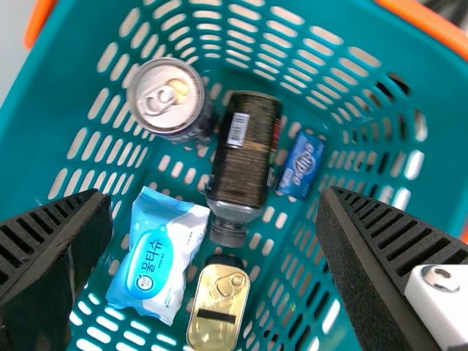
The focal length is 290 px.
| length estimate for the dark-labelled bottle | 6.5 inches |
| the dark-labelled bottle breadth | 2.3 inches |
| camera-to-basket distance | 6.9 inches |
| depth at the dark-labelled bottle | 11.4 inches |
